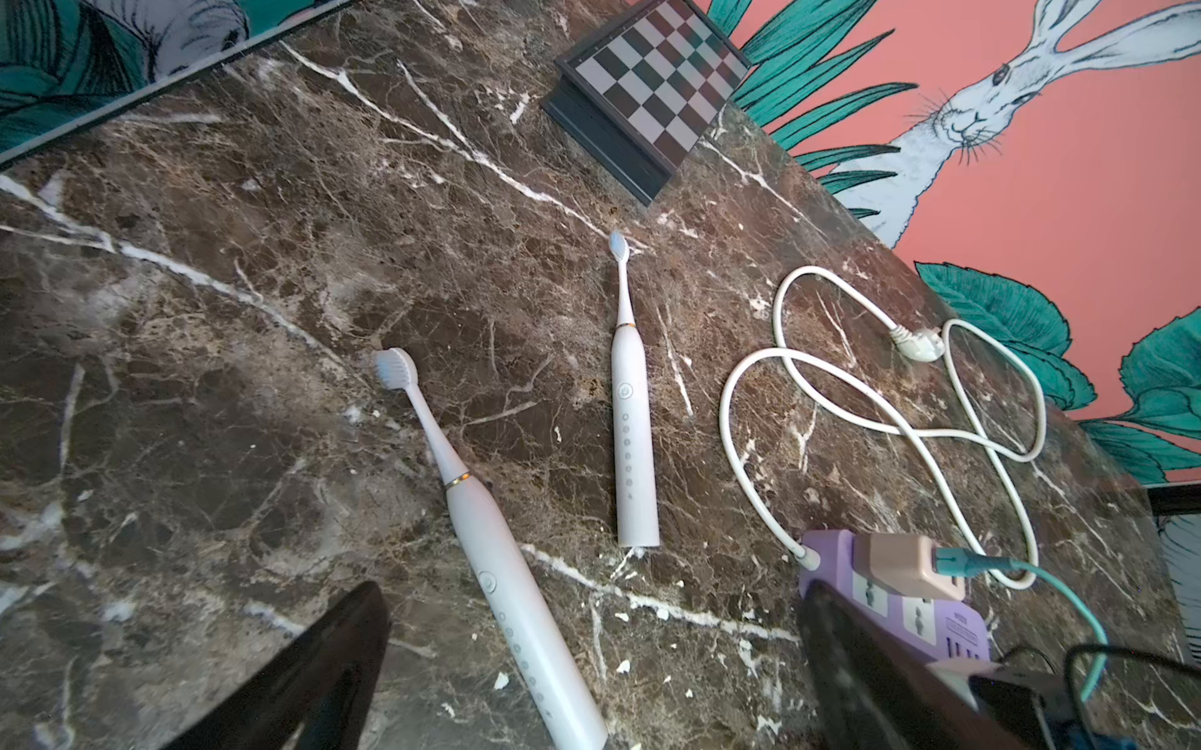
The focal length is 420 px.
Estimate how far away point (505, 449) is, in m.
0.247
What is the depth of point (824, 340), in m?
0.418
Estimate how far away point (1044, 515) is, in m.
0.482
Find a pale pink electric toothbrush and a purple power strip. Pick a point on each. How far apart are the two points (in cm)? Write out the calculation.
Pale pink electric toothbrush: at (544, 660), depth ≈ 19.8 cm
Purple power strip: at (940, 629), depth ≈ 30.4 cm
Offset across the image ≈ 28.0 cm
Depth offset = 30.4 - 19.8 = 10.6 cm
Straight-line distance = √(offset across the image² + depth offset²) = √(28.0² + 10.6²) = 29.9 cm
